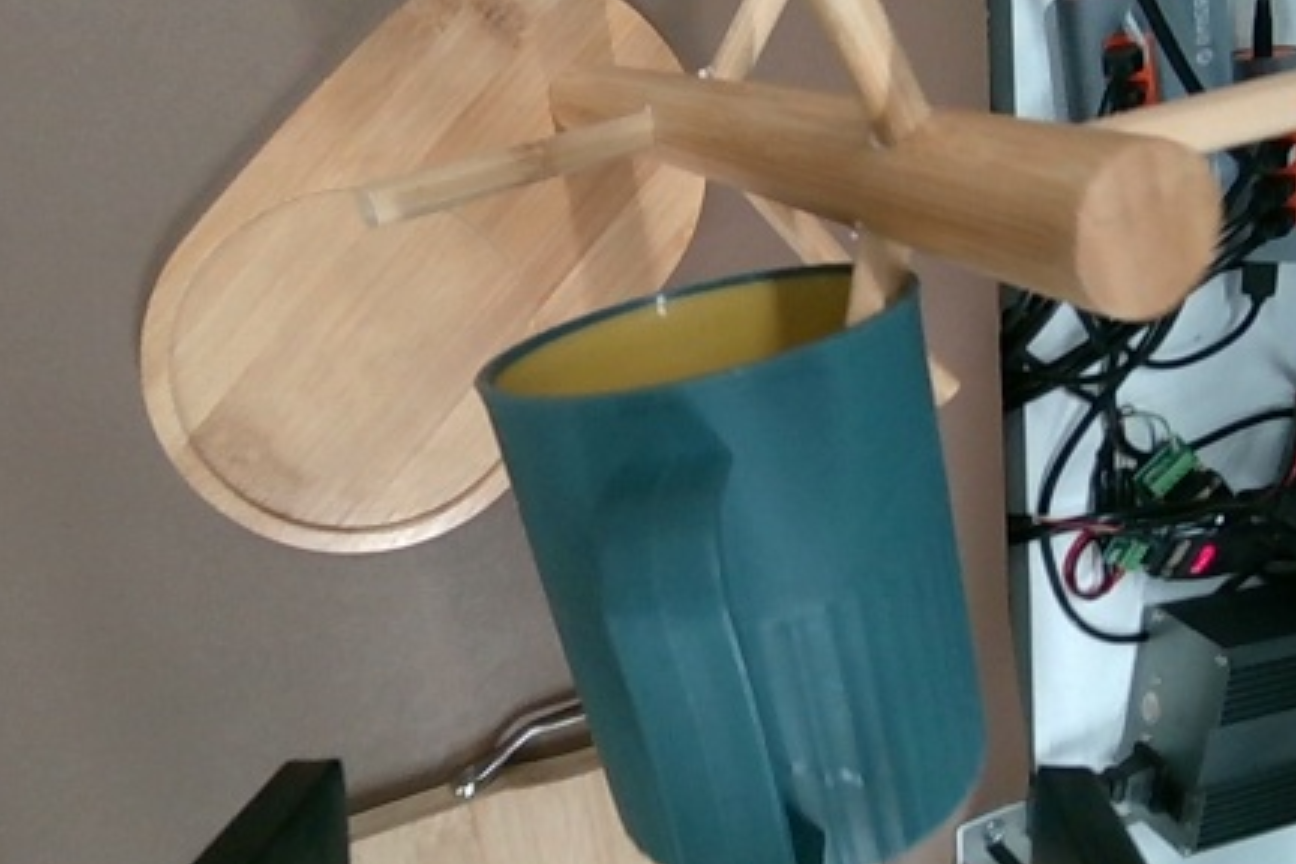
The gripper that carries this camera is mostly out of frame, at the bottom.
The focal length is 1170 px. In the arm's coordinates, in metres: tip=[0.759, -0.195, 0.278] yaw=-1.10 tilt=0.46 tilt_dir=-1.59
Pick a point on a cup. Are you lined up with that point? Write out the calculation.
Cup: pixel (736, 562)
Going straight down, the gripper lands at: (662, 789)
Offset right in the image: about 0.016 m
Offset up in the image: about 0.030 m
Image right, in the arm's axes = (cos(yaw), sin(yaw)) = (cos(-1.10), sin(-1.10)) = (0.454, -0.891)
Image up, in the arm's axes = (-sin(yaw), cos(yaw)) = (0.891, 0.454)
Move = offset right * image right + offset up * image up = 0.016 * (0.454, -0.891) + 0.030 * (0.891, 0.454) = (0.034, -0.001) m
New position = tip + move = (0.759, -0.195) + (0.034, -0.001) = (0.793, -0.196) m
Length of the move = sqrt(0.034^2 + (-0.001)^2) = 0.034 m
Lined up (within 0.02 m)? 0.034 >= 0.02, so no
